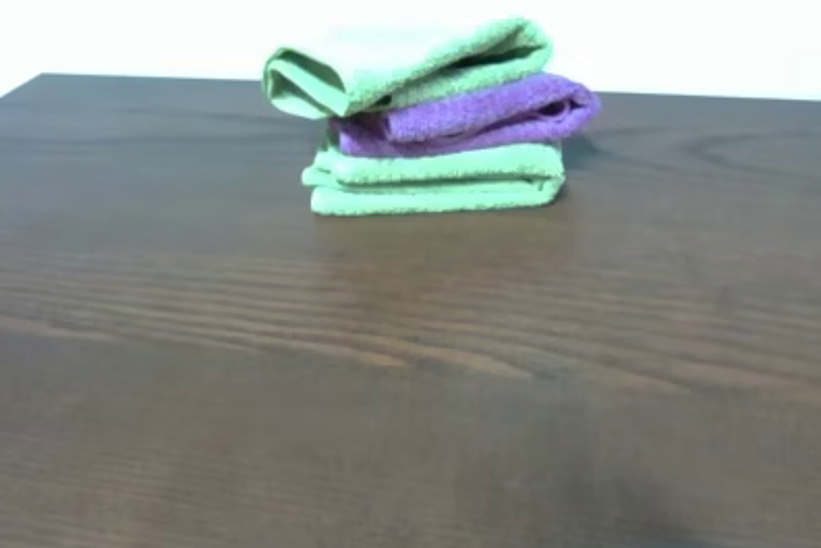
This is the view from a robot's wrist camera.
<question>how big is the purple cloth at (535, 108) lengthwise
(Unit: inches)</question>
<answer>6.3</answer>
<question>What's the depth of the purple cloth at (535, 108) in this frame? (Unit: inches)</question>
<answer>16.2</answer>
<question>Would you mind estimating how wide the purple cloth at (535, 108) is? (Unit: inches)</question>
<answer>1.3</answer>
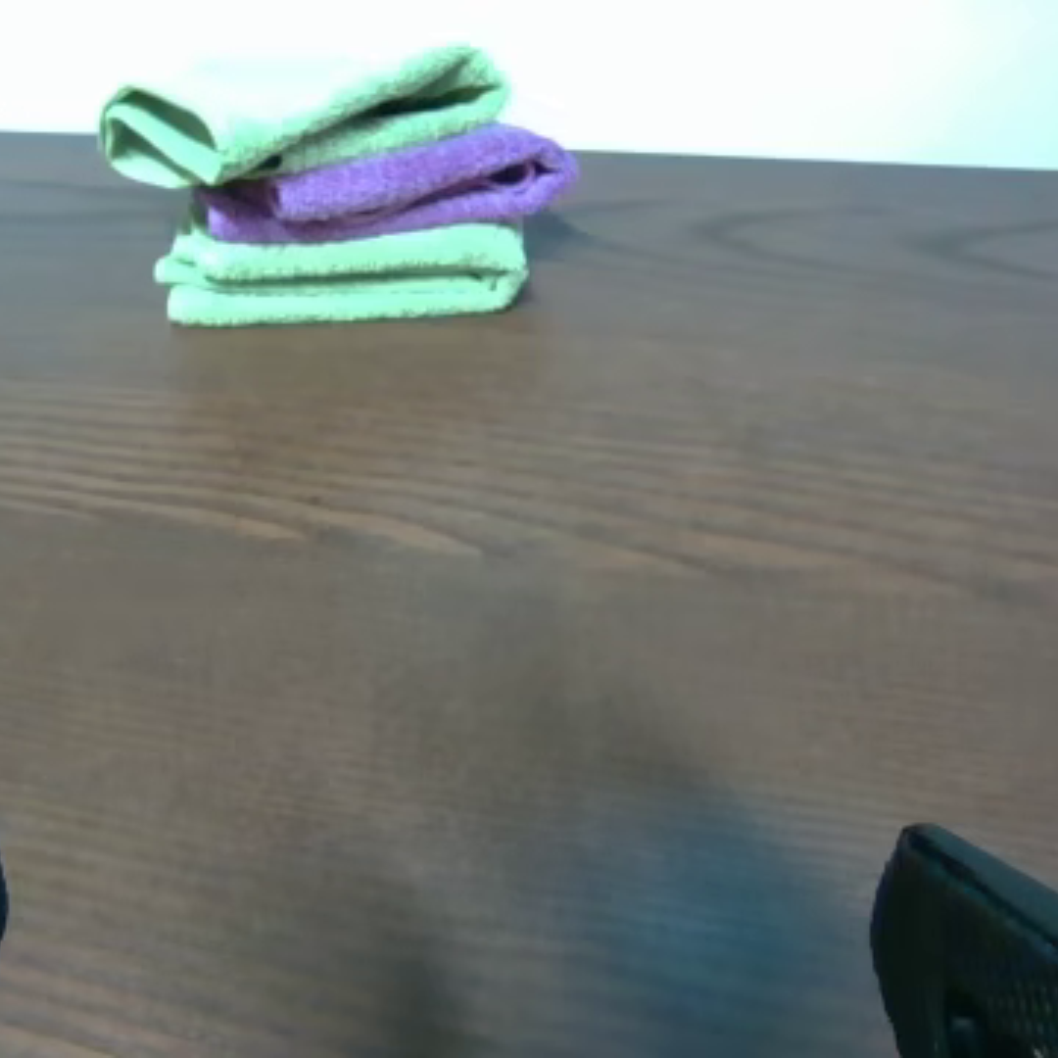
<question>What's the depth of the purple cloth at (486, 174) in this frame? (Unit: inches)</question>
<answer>16.2</answer>
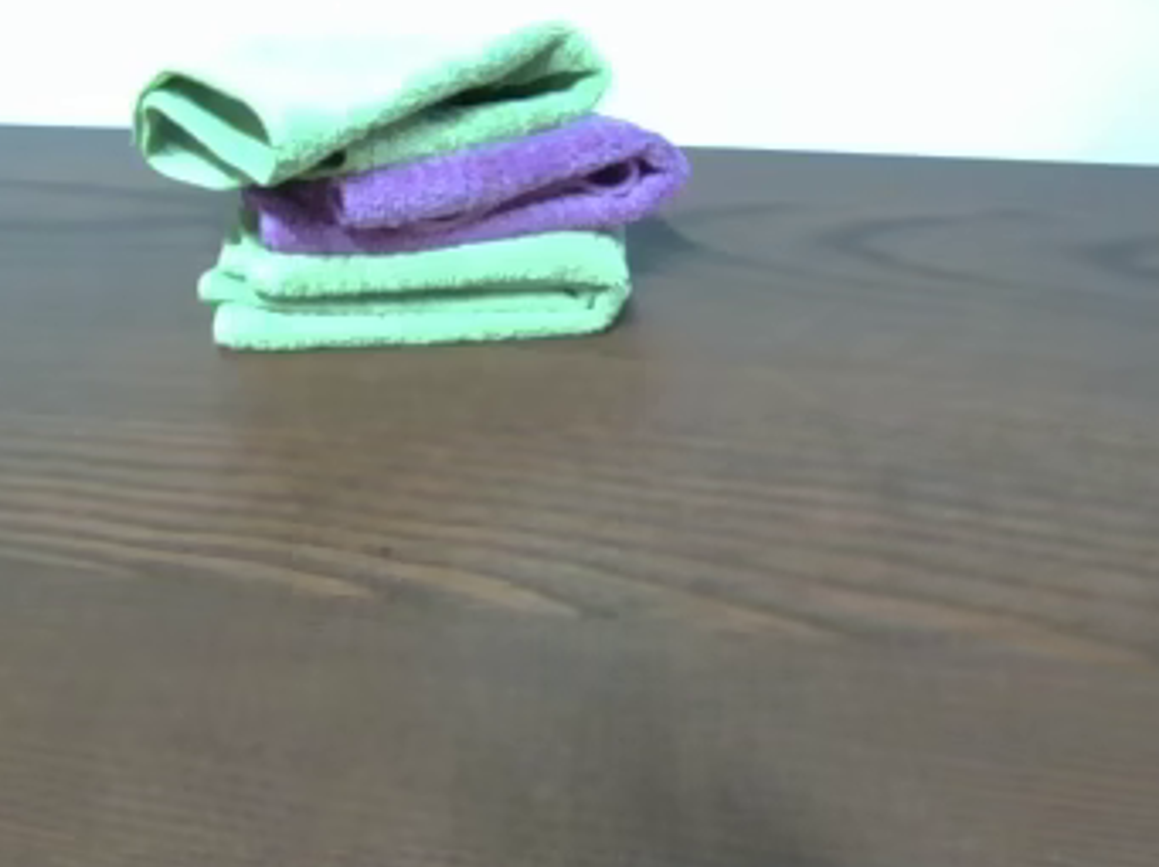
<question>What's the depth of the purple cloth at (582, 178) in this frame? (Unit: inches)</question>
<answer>16.5</answer>
